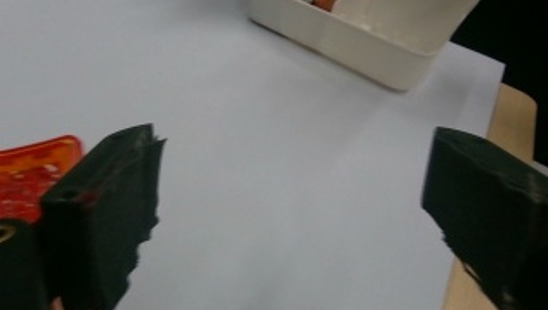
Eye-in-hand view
For the surface at (389, 305) and the surface at (156, 16), which is farther from the camera?
The surface at (156, 16).

What's the 3D distance the surface at (359, 189) to the surface at (25, 54)? Roughly is fine.
The distance is about 30 cm.

Give me the depth of the surface at (359, 189). Roughly is fine.
I'd say 28 cm.

Estimate depth: the surface at (25, 54). Roughly is fine.
The depth is 30 cm.

The surface at (172, 66) is less than 80 cm from camera, true? Write 1 for yes and 0 for no.
1

Is the surface at (283, 21) set back farther from the camera than the surface at (139, 153)? Write 1 for yes and 0 for no.
1

How much distance lies between the surface at (283, 21) and the surface at (156, 16), point to point? Roughly is fine.
It's about 14 cm.

